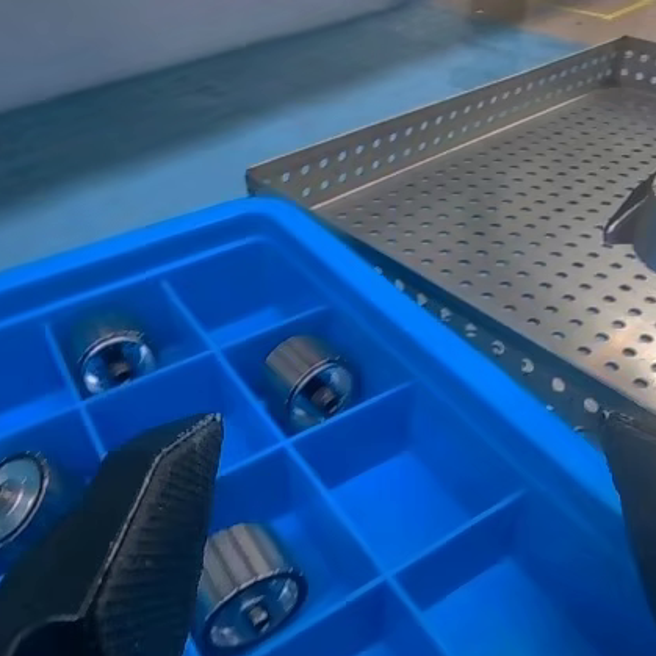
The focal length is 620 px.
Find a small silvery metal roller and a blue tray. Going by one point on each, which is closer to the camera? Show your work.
Small silvery metal roller: at (309, 379), depth ≈ 22.4 cm
Blue tray: at (473, 617), depth ≈ 18.3 cm
Depths: 18.3 < 22.4
Closer to the camera: blue tray
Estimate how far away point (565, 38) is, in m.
0.64
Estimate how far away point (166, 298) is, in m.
0.26
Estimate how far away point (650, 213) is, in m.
0.19
